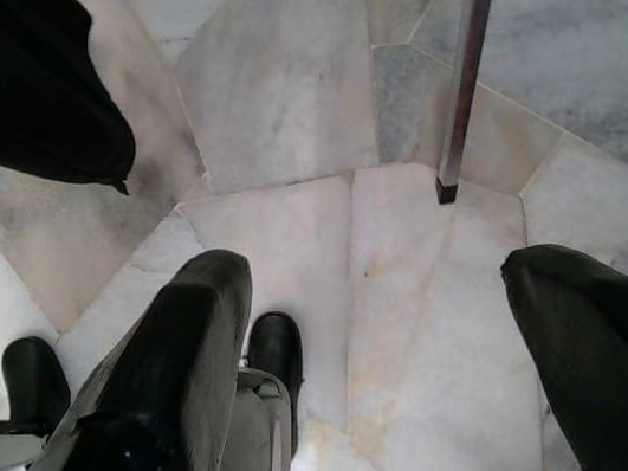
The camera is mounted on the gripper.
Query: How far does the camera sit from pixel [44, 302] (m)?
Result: 0.641 meters.
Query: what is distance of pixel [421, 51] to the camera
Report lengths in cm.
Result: 66.6 centimeters.
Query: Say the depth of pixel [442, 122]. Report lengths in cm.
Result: 65.9 centimeters.
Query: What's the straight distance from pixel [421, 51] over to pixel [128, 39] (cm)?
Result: 42.0 centimeters.
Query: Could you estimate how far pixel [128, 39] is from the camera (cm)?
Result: 67.0 centimeters.
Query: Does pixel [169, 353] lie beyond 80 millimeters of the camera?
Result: No.
